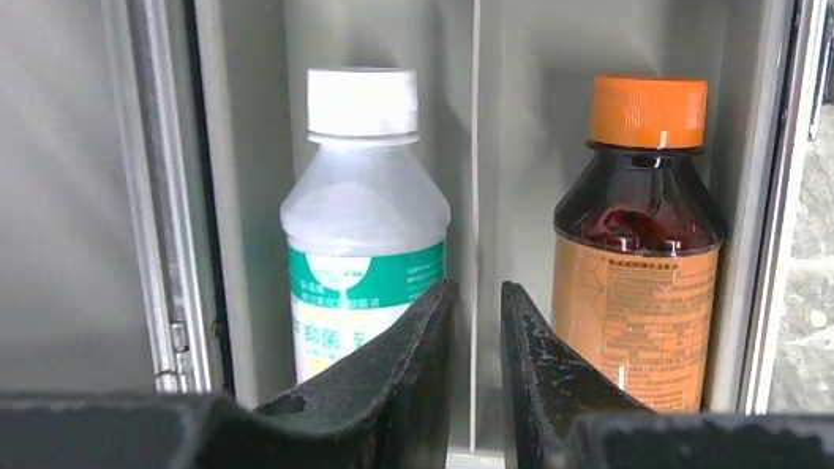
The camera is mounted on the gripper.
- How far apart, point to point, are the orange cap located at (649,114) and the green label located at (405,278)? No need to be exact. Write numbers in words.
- Three inches.
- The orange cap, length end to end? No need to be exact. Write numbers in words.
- One inch.
